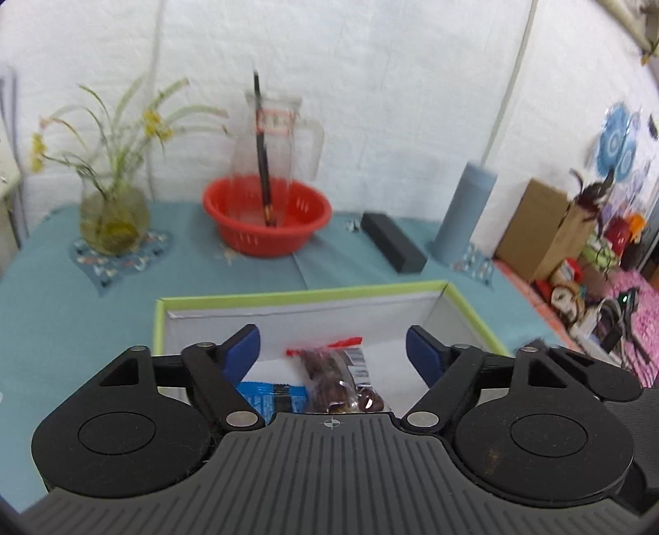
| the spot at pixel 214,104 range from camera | 41 cm |
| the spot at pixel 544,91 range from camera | 55 cm |
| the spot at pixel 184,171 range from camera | 46 cm |
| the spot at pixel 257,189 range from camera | 44 cm |
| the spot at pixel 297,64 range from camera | 41 cm |
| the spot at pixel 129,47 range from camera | 30 cm |
